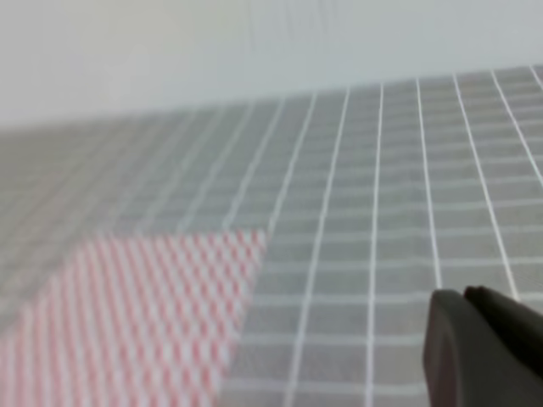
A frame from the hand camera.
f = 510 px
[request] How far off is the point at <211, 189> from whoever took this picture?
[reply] Approximately 57.1 cm.
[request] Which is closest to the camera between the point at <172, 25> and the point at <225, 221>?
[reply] The point at <225, 221>.
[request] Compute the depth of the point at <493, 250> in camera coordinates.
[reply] It's 38.6 cm away.
